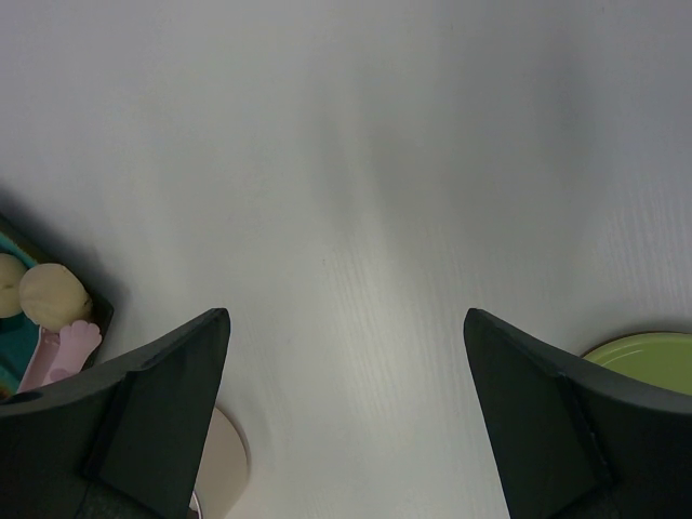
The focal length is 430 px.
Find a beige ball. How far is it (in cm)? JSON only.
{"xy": [54, 300], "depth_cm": 33.3}
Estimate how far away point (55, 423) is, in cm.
6.2
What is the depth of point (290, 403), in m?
0.324
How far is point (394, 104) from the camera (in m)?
0.254
